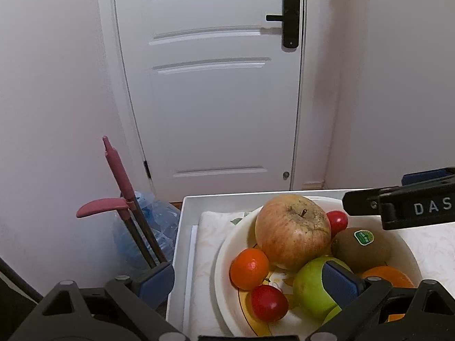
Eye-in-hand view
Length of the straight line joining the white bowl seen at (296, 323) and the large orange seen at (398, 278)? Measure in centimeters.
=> Just about 9.8 cm.
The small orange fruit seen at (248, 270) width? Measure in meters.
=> It measures about 0.031 m.
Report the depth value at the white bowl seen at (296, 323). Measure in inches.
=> The white bowl seen at (296, 323) sits about 8.2 in away.
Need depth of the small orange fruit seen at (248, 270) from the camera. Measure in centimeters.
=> It's 21.3 cm away.
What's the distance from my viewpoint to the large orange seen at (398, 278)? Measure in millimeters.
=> Around 186 mm.
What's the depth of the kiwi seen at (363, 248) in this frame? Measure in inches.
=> 8.8 in from the camera.
